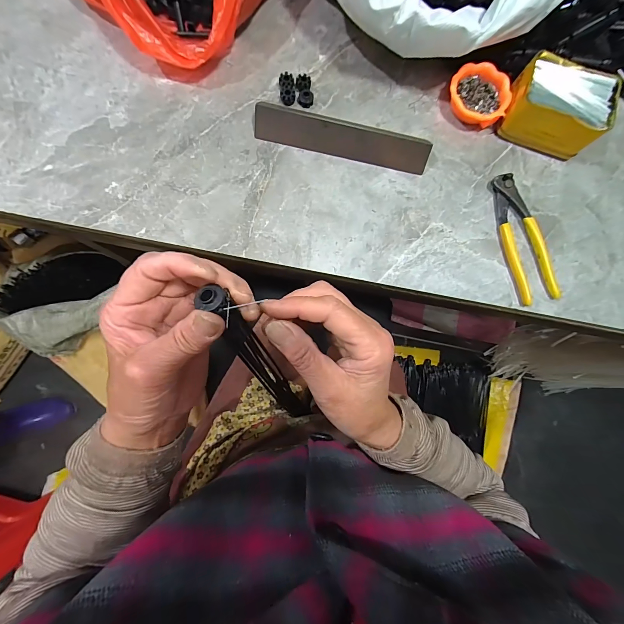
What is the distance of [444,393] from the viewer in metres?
1.092

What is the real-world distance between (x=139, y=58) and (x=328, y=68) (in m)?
0.240

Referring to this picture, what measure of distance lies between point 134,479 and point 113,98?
434mm

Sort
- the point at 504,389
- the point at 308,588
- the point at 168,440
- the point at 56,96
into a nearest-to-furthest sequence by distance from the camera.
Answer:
1. the point at 308,588
2. the point at 168,440
3. the point at 56,96
4. the point at 504,389

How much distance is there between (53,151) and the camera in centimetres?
38.1

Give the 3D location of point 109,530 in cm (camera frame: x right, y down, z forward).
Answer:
(-16.2, 17.5, 25.6)

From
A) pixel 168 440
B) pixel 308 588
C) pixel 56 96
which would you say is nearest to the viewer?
pixel 308 588

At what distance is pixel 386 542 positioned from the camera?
9.18 inches

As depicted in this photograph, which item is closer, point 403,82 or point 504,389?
point 403,82

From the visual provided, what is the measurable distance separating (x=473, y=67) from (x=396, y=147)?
162 mm

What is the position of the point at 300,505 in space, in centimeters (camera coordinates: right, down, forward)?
(-0.9, 15.0, 24.7)

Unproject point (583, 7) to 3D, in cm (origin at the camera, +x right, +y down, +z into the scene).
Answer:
(37.0, -41.5, 42.7)

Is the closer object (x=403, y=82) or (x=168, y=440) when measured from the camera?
(x=168, y=440)

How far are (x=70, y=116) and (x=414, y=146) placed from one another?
1.384ft

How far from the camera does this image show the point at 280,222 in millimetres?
387

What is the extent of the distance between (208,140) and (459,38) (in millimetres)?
307

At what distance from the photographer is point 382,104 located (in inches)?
16.59

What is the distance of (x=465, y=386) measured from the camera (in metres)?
1.128

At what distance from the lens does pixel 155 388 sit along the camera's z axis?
7.64 inches

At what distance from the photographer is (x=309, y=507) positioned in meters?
0.240

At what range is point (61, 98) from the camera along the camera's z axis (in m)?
0.390

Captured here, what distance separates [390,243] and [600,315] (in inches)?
11.09
